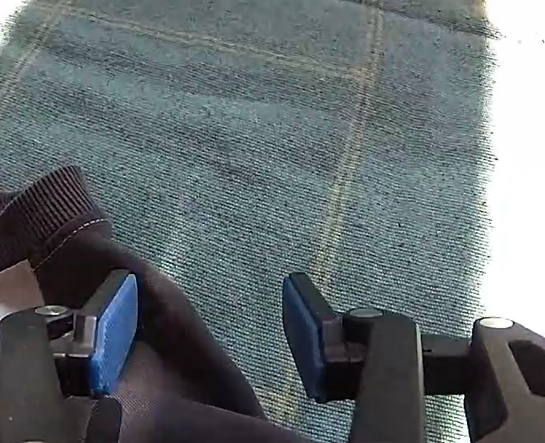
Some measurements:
<question>Depth of the spot at pixel 338,10 from the viewer in cm? Leave out the unit.</question>
<answer>28.4</answer>
<question>If I drew a straight line from the spot at pixel 338,10 to the spot at pixel 48,44, how long would it be in cm? Leave out the unit.</question>
<answer>14.7</answer>
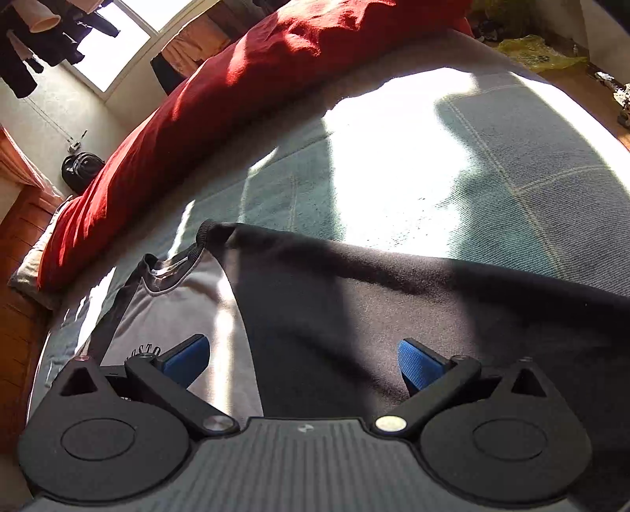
<question>Depth of the spot at pixel 92,103 from the viewer in cm? Leave out the unit.</question>
<answer>176.3</answer>
<question>If I drew a straight line from the spot at pixel 251,286 to the spot at pixel 376,202, how long would it be in cm? Leave out the unit.</question>
<answer>12.6</answer>
